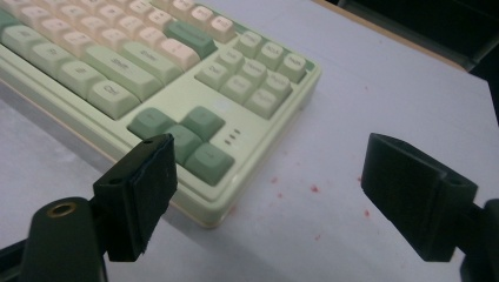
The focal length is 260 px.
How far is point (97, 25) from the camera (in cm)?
17.2
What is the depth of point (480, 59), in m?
1.292
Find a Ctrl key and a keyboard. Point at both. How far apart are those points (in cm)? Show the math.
Ctrl key: at (110, 96), depth ≈ 13.7 cm
Keyboard: at (139, 69), depth ≈ 15.5 cm
Offset across the image ≈ 2.1 cm
Depth offset = 15.5 - 13.7 = 1.8 cm
Distance = √(offset across the image² + depth offset²) = √(2.1² + 1.8²) = 2.8 cm
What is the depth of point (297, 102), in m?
0.177
